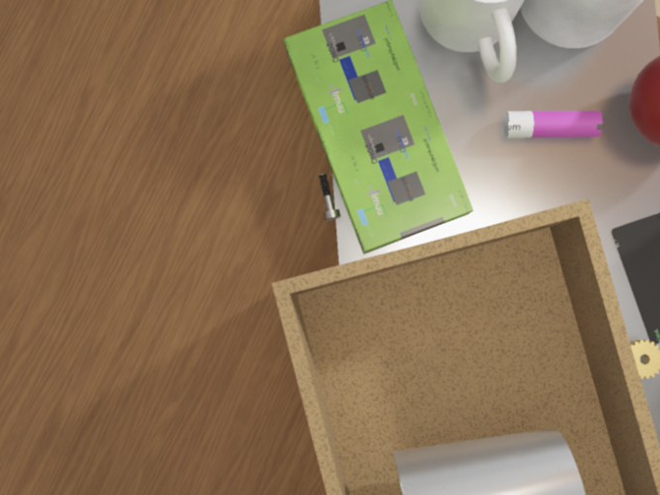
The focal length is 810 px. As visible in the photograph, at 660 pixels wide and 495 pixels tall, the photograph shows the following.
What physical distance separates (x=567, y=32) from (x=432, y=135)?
11.6 centimetres

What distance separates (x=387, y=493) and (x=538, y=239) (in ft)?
0.668

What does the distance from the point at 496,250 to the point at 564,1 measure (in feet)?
0.558

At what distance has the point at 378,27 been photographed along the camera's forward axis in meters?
0.548

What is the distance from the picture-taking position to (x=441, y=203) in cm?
53.9

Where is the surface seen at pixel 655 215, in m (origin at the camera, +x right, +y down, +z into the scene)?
(0.230, -0.023, 0.562)

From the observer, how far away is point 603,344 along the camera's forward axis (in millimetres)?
507

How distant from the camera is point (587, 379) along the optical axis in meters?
0.553

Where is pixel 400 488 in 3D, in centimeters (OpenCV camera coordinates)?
(4.8, 16.4, 55.1)

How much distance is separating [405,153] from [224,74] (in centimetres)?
14.3

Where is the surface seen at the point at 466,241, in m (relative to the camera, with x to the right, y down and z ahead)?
(0.083, -0.004, 0.489)

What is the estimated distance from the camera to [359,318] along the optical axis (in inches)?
22.02

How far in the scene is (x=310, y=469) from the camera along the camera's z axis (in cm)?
55.8

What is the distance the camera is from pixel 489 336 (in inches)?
21.91

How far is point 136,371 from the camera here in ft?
1.856

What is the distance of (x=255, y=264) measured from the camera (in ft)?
1.867
